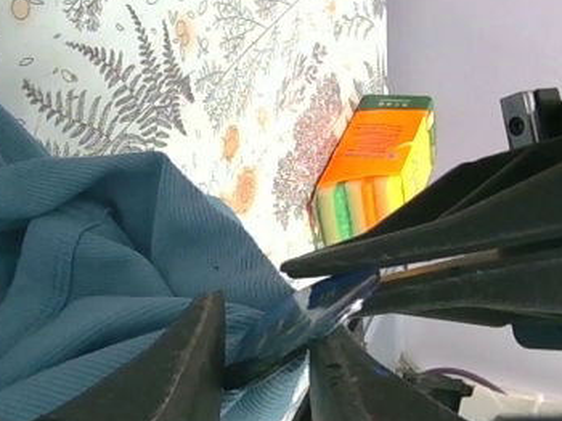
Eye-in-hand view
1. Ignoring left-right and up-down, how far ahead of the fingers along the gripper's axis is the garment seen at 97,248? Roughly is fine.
approx. 5 centimeters
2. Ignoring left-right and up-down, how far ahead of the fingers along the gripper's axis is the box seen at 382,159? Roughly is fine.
approx. 31 centimeters
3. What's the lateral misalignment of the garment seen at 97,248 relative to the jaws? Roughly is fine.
6 centimeters to the left
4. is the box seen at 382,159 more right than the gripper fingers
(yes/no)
yes
